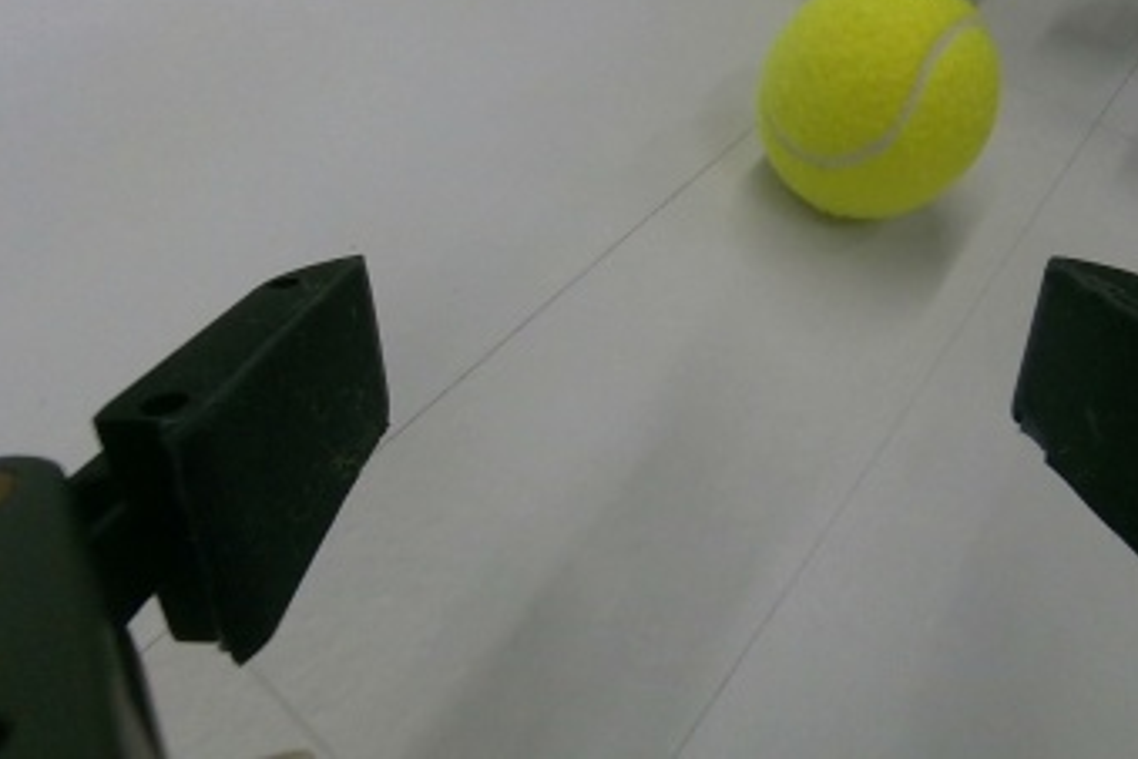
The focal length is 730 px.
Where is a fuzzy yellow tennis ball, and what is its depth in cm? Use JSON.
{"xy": [877, 95], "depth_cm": 17.8}
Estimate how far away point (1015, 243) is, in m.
0.227
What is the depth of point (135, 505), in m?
0.062
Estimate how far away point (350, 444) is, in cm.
8.8
